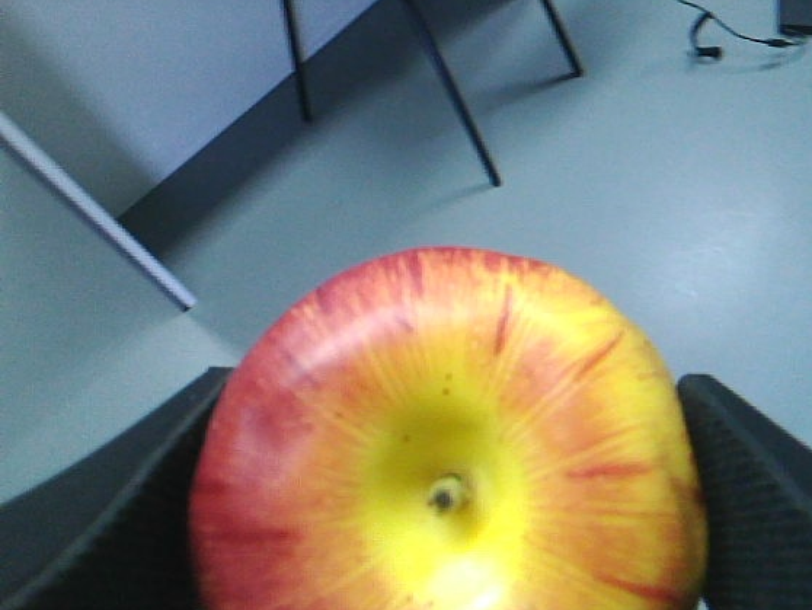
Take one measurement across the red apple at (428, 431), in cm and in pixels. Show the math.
Actual span ≈ 6.6 cm
Opposite edges: (208, 431), (686, 431)
Apparent span = 686 - 208 = 478 px
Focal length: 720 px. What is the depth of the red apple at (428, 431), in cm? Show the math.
Distance from the camera = focal length · actual span / apparent span = 720 · 6.6 / 478 = 9.9 cm
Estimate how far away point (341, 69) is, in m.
1.765
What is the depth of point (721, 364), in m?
1.242
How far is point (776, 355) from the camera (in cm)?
123.6
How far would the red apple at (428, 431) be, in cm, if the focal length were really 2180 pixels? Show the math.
Distance from the camera = focal length · actual span / apparent span = 2180 · 6.6 / 478 = 30.1 cm
